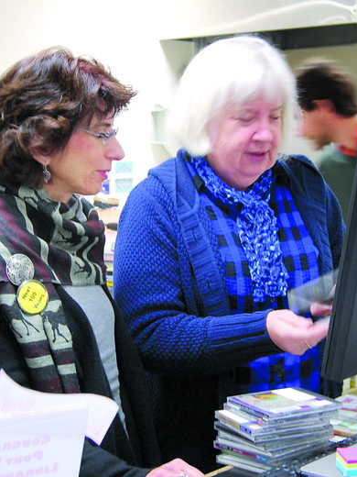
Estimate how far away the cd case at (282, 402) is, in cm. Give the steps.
Endpoints: (225, 404), (339, 406)
Real size ~ 19.1 cm
Size in the image = sqrt((339 - 225)**2 + (406 - 404)**2) = 114 px
Focal length ~ 720 px
Distance = focal length * real size / size in the image = 720 * 19.1 / 114 = 120.6 cm
